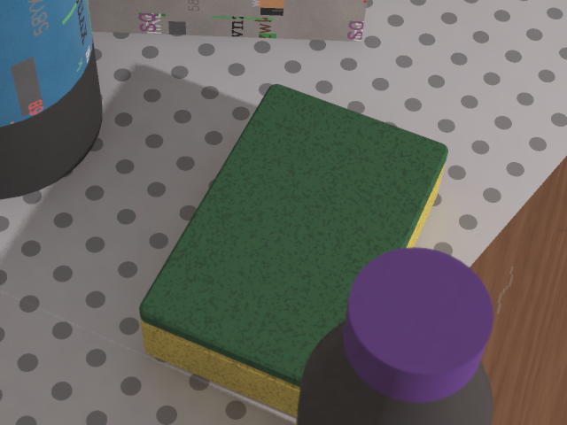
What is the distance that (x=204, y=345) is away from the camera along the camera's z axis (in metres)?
0.36

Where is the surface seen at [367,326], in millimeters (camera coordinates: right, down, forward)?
(17, 23, 237)

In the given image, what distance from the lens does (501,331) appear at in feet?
1.29

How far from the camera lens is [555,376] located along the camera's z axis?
15.09 inches

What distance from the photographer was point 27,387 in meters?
0.37

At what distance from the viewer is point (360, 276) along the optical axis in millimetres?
243

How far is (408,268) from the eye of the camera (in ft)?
0.80

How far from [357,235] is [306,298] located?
1.16 inches

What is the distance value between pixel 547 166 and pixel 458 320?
0.21 meters

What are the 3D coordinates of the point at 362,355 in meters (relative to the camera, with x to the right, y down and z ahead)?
(0.016, 0.029, 0.238)

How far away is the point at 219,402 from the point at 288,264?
50 mm

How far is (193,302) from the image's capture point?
361 millimetres

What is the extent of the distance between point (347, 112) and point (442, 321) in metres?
0.18

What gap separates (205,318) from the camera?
14.09 inches

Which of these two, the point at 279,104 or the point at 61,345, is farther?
the point at 279,104

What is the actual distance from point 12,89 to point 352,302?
0.17 m

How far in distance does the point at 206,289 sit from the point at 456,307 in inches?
5.40

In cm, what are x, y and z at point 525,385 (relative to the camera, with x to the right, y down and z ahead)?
(7.9, 5.7, 38.1)

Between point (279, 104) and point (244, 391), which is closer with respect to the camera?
point (244, 391)

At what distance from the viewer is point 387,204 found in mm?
385
